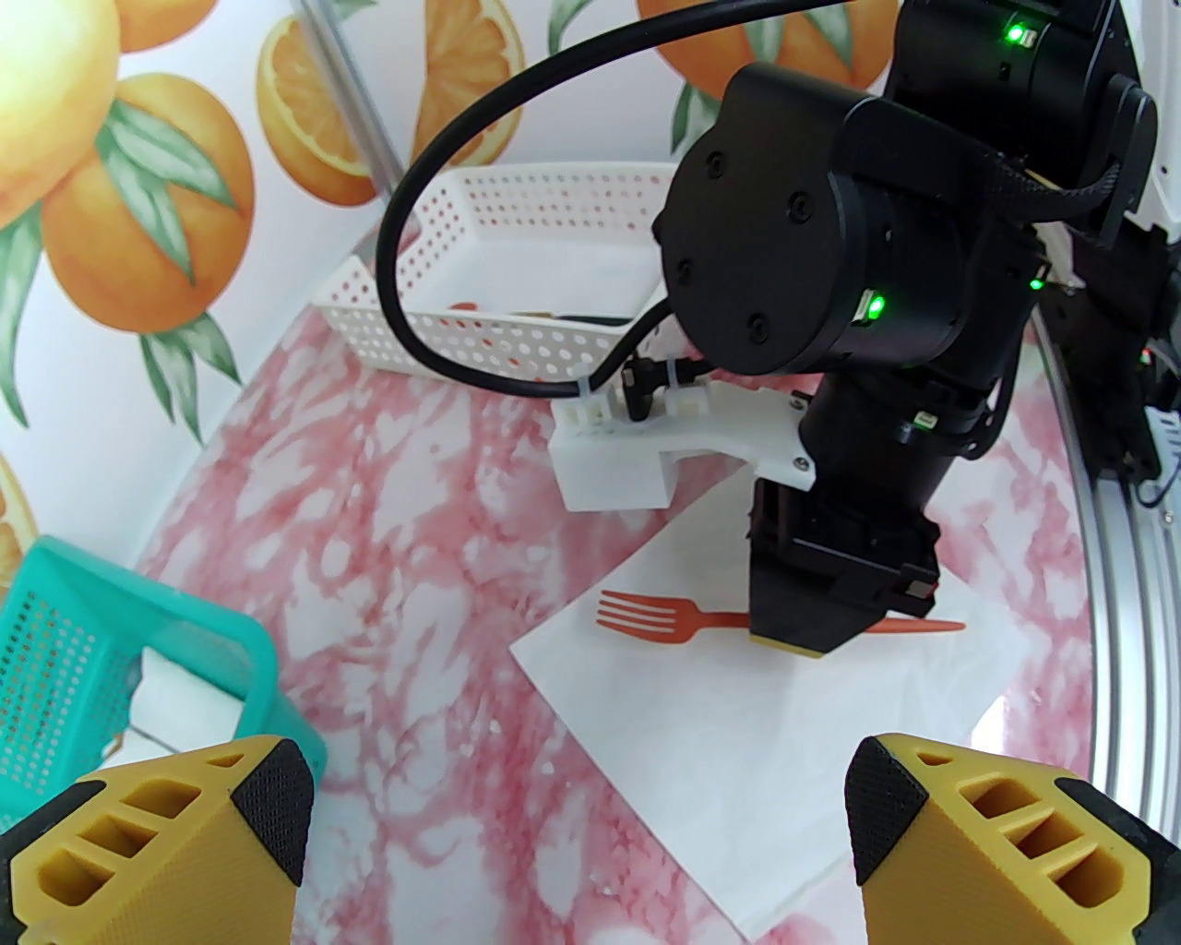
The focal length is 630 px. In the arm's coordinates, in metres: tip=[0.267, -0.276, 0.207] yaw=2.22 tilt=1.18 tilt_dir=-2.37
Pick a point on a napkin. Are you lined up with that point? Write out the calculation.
Napkin: at (727, 739)
Going straight down, the gripper lands at: (677, 846)
Error right in the picture ≈ 0.028 m
Error up in the picture ≈ 0.049 m
Picture right, in the arm's axes = (cos(yaw), sin(yaw)) = (cos(2.22), sin(2.22)) = (-0.605, 0.797)
Picture up, in the arm's axes = (-sin(yaw), cos(yaw)) = (-0.797, -0.605)
Move = error right * picture right + error up * picture up = 0.028 * (-0.605, 0.797) + 0.049 * (-0.797, -0.605) = (-0.056, -0.007) m
Target = tip + move = (0.267, -0.276) + (-0.056, -0.007) = (0.211, -0.283) m
Distance to move = sqrt((-0.056)^2 + (-0.007)^2) = 0.056 m
Lined up (within 0.02 m)? 0.056 >= 0.02, so no
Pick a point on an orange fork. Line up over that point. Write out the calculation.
Orange fork: at (650, 618)
Going straight down, the gripper lands at: (677, 846)
Error right in the picture ≈ -0.003 m
Error up in the picture ≈ 0.119 m
Picture right, in the arm's axes = (cos(yaw), sin(yaw)) = (cos(2.22), sin(2.22)) = (-0.605, 0.797)
Picture up, in the arm's axes = (-sin(yaw), cos(yaw)) = (-0.797, -0.605)
Move = error right * picture right + error up * picture up = -0.003 * (-0.605, 0.797) + 0.119 * (-0.797, -0.605) = (-0.093, -0.074) m
Target = tip + move = (0.267, -0.276) + (-0.093, -0.074) = (0.174, -0.350) m
Distance to move = sqrt((-0.093)^2 + (-0.074)^2) = 0.119 m
Lined up to begin with (within 0.02 m)? 0.119 >= 0.02, so no
